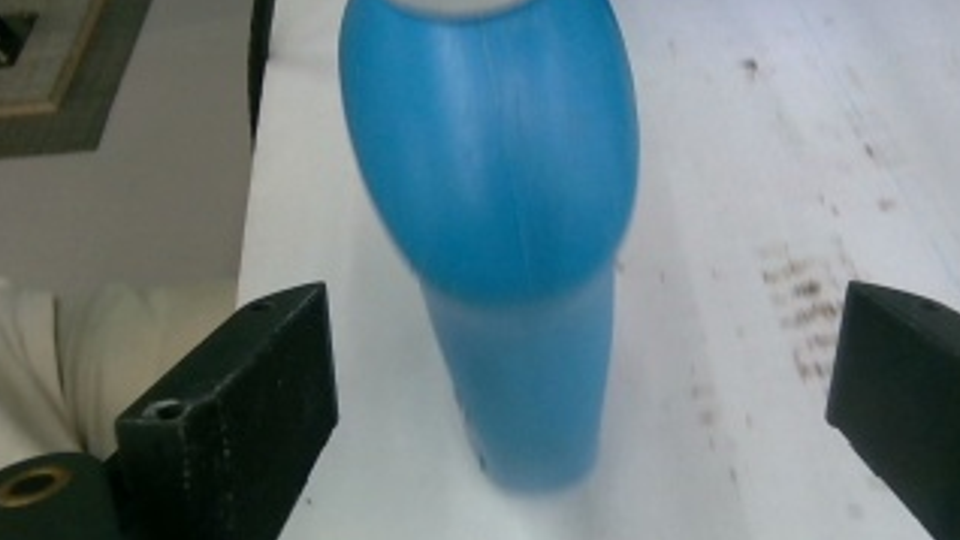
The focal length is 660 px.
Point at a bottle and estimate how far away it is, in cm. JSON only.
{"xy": [502, 194], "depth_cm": 10.2}
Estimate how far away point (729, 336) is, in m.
0.257
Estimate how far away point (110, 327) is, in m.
0.410
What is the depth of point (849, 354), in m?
0.095
